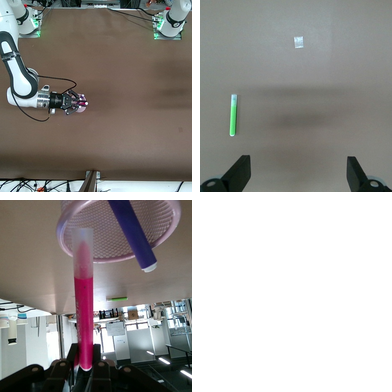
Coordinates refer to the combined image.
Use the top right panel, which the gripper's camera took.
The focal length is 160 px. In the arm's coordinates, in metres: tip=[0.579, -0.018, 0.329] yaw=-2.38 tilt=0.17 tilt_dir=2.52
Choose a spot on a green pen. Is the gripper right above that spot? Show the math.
Green pen: at (233, 115)
Spot straight below the gripper: (302, 90)
Error right in the image: about -0.212 m
Error up in the image: about -0.070 m
Image right, in the arm's axes = (cos(yaw), sin(yaw)) = (cos(-2.38), sin(-2.38)) = (-0.724, -0.690)
Image up, in the arm's axes = (-sin(yaw), cos(yaw)) = (0.690, -0.724)
Move = error right * image right + error up * image up = -0.212 * (-0.724, -0.690) + (-0.070) * (0.690, -0.724) = (0.105, 0.197) m
Goal = tip + move = (0.579, -0.018) + (0.105, 0.197) = (0.684, 0.179) m
Distance to move = sqrt(0.105^2 + 0.197^2) = 0.223 m
Lined up (within 0.02 m)? 0.223 >= 0.02, so no
